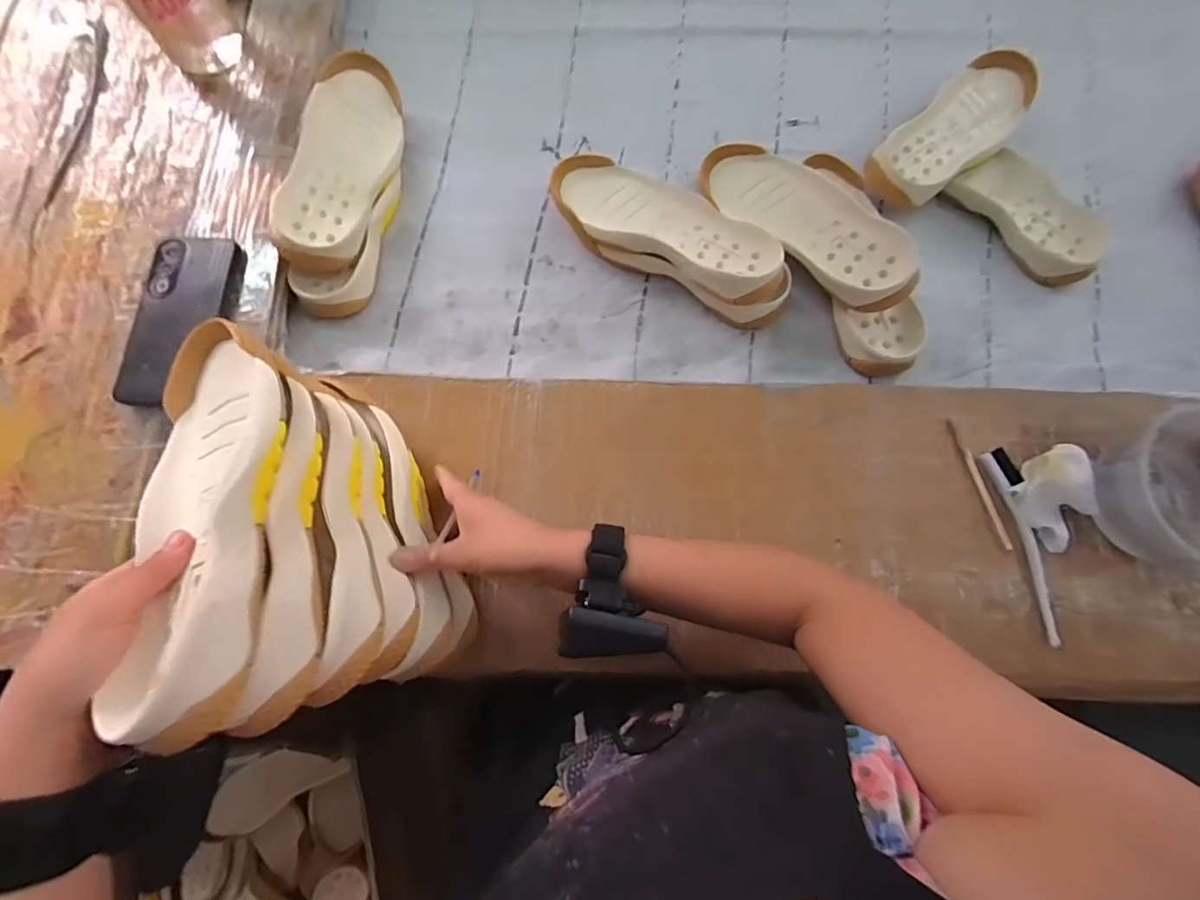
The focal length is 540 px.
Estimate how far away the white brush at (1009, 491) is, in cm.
47.0
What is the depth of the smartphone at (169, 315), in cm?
49.8
